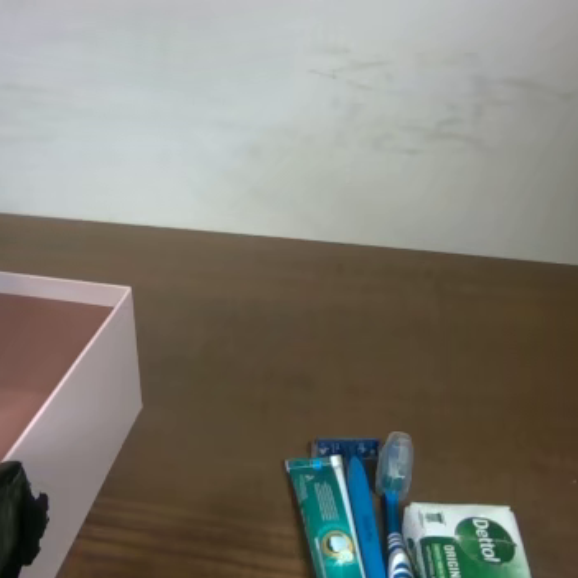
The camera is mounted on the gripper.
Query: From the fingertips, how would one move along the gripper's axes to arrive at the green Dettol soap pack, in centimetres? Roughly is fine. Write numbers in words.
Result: Right eight centimetres, down fourteen centimetres, forward eleven centimetres.
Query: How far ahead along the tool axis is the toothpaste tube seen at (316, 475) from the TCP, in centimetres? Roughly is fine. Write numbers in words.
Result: Sixteen centimetres.
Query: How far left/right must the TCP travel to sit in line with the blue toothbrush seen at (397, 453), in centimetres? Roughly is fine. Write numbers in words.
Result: Right six centimetres.
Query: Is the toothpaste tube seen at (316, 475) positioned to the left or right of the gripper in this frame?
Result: Right.
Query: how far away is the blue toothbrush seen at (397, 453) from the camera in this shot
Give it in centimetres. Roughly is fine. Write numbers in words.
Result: Thirty-one centimetres.
